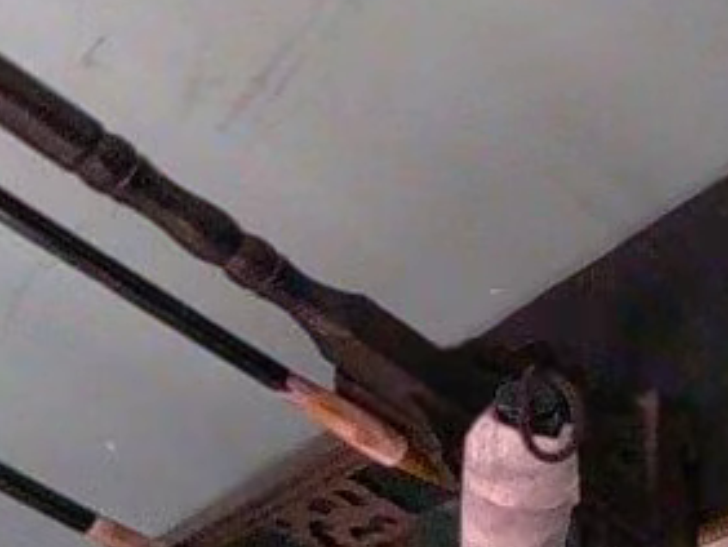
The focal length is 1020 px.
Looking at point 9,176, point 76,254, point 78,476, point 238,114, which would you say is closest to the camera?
point 76,254

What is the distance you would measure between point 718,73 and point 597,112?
49mm

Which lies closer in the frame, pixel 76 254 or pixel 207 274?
pixel 76 254

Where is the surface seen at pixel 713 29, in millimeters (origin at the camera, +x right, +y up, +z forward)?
(128, 89, 359)

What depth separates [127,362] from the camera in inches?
23.24

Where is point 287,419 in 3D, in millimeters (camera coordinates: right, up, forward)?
(-43, -84, 598)

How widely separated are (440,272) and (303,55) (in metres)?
0.131

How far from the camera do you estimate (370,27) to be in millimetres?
391

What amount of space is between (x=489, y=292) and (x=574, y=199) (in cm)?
7.5

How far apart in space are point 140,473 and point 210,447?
68 mm

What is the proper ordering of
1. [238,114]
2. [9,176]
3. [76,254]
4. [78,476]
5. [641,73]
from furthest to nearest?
1. [78,476]
2. [9,176]
3. [238,114]
4. [641,73]
5. [76,254]

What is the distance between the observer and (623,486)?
29.6cm

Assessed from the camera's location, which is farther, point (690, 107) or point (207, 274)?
point (207, 274)

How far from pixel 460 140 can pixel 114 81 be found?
0.489ft

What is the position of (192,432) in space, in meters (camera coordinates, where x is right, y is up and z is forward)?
(-0.102, -0.095, 0.630)

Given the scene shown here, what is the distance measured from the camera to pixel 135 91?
439mm

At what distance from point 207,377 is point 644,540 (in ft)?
1.116

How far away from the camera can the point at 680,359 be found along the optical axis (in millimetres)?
361

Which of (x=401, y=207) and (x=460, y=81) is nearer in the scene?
(x=460, y=81)

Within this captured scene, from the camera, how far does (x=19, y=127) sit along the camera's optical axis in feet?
0.750

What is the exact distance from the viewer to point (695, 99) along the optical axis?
1.255 feet

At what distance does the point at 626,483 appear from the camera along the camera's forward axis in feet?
0.975

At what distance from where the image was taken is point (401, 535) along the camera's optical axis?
32.9 centimetres
